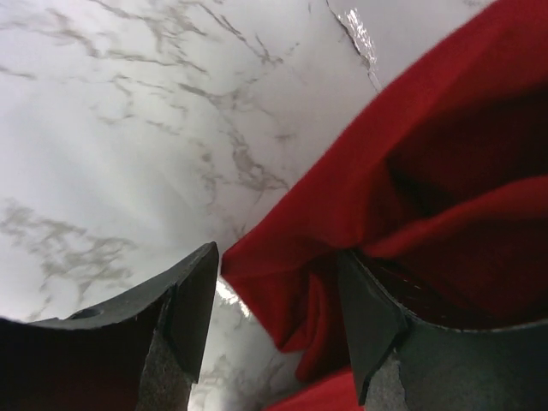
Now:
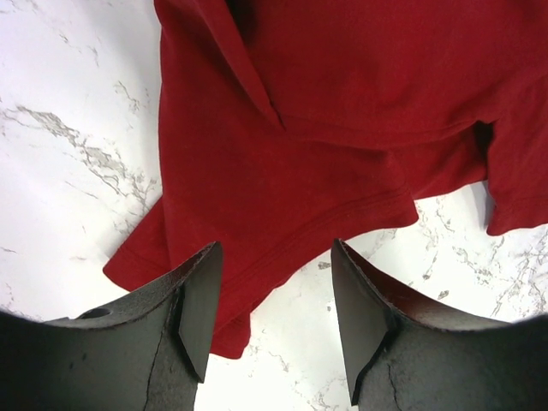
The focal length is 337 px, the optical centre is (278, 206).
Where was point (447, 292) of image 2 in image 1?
out of view
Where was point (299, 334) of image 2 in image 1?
out of view
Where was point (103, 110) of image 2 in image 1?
out of view
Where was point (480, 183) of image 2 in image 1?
out of view
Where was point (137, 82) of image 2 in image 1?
out of view
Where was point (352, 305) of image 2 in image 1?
on the gripper
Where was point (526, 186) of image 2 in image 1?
out of view
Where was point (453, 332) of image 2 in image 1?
on the gripper
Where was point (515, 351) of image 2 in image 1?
on the gripper
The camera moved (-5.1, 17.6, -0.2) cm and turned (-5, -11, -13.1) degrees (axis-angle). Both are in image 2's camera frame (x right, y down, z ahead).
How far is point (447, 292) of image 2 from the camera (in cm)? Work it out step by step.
In image 1: out of view, so can't triangulate
Depth: about 26.9 cm
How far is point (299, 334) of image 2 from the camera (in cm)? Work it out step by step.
In image 1: out of view, so can't triangulate
Depth: about 27.3 cm
